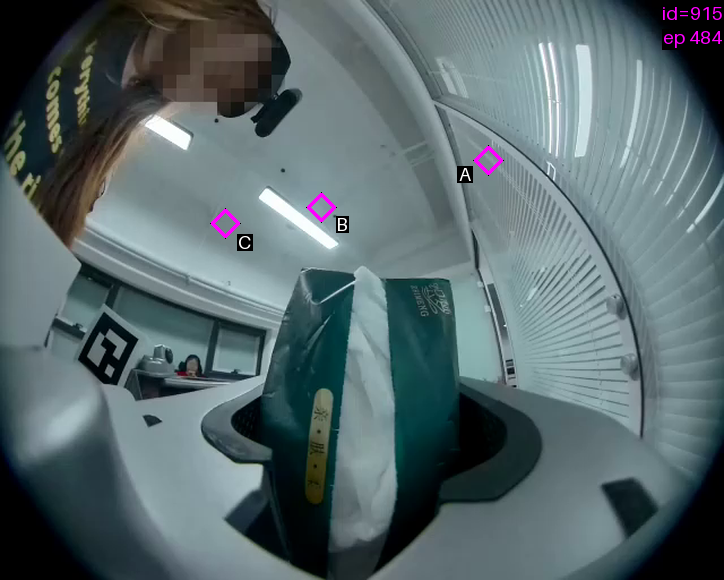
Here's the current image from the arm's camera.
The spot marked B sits 2.57 m from the camera.
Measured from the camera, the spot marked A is 0.55 m away.
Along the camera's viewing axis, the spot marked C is 2.33 m out.
